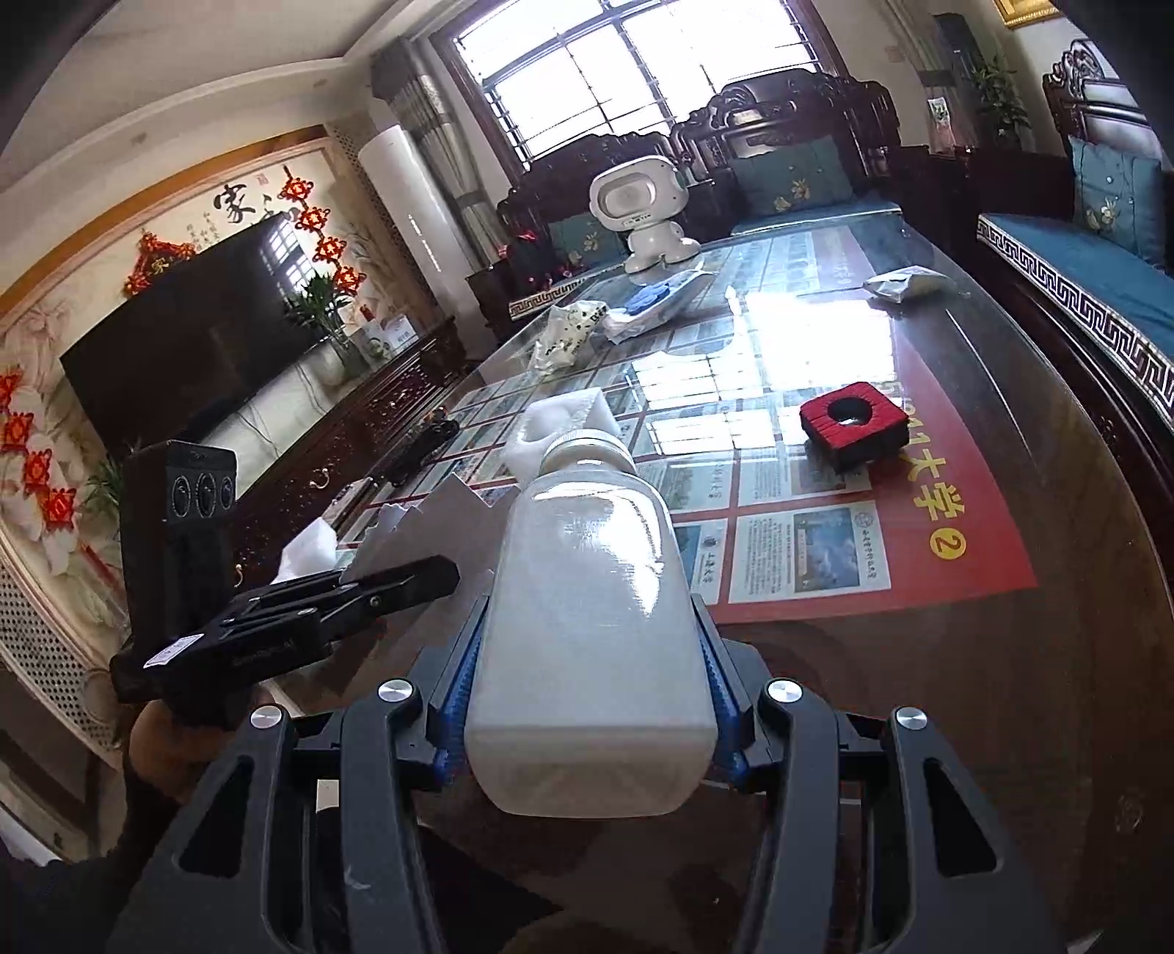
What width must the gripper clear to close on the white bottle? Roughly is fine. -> 5 cm, roughly.
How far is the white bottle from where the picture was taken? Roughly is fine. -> Close to 8 cm.
